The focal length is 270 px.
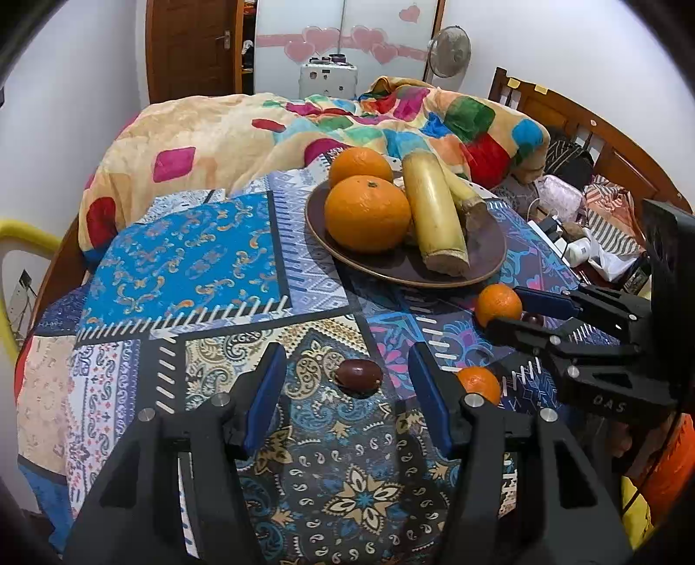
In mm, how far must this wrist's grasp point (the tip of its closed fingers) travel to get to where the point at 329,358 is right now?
33

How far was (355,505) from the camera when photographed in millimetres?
97

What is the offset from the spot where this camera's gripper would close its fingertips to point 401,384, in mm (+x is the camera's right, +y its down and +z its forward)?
(32, 27, 17)

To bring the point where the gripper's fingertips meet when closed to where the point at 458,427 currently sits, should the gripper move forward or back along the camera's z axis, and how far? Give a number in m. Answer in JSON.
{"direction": "back", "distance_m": 0.064}

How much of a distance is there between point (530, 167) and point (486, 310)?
733 mm

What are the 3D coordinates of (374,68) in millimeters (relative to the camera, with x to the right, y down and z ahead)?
(202, -1630, 1572)

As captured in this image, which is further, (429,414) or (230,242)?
(230,242)

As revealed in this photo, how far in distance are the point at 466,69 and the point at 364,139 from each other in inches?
66.05

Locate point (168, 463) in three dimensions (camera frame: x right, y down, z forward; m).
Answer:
(-0.052, 0.053, 0.050)

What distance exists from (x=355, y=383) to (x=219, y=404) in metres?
0.083

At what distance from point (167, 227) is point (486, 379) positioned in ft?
1.003

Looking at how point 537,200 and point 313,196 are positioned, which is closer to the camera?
point 313,196

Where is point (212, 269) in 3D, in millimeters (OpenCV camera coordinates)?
(-112, -9, 201)

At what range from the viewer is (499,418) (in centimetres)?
6.3

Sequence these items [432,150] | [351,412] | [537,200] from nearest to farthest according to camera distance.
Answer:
[351,412], [432,150], [537,200]

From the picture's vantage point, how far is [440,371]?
0.093 meters

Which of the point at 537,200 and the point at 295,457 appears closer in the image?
the point at 295,457

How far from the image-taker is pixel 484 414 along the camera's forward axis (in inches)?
2.60

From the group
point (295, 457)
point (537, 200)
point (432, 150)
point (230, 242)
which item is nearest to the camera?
point (295, 457)

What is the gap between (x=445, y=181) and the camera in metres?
0.207

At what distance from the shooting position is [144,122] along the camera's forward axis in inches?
16.95

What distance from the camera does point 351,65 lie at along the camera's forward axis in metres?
1.314

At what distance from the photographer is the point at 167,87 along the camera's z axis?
151.2 centimetres

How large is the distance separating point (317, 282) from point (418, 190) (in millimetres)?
107

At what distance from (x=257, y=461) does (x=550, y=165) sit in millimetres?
1257

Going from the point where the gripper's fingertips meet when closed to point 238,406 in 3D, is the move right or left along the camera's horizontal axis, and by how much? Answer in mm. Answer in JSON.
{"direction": "left", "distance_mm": 35}

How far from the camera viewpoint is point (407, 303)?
193 millimetres
